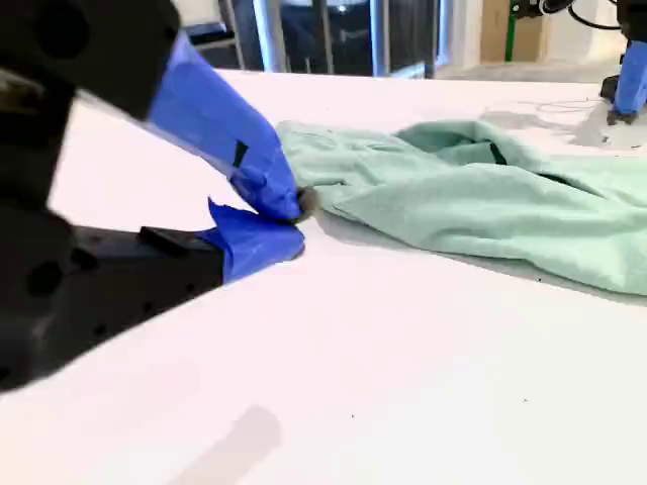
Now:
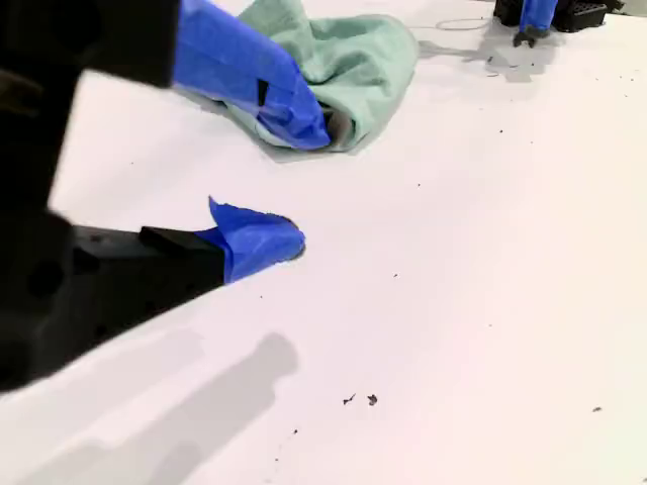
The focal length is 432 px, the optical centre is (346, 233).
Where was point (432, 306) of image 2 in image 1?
[586, 441]
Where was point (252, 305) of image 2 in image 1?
[349, 414]
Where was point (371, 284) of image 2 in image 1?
[497, 399]
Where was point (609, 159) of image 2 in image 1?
out of view
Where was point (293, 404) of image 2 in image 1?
out of view
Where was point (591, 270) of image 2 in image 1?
out of view
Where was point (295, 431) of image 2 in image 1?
out of view
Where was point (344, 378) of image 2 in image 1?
out of view
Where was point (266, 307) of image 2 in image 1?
[365, 419]
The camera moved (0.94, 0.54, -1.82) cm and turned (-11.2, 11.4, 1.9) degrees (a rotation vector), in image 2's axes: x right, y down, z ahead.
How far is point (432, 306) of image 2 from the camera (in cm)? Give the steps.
In image 1: (586, 441)
Lens distortion: too large to triangulate
Estimated depth ≈ 16.6 cm
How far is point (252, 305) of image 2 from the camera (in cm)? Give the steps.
In image 1: (349, 414)
Lens distortion: too large to triangulate
Estimated depth ≈ 16.4 cm
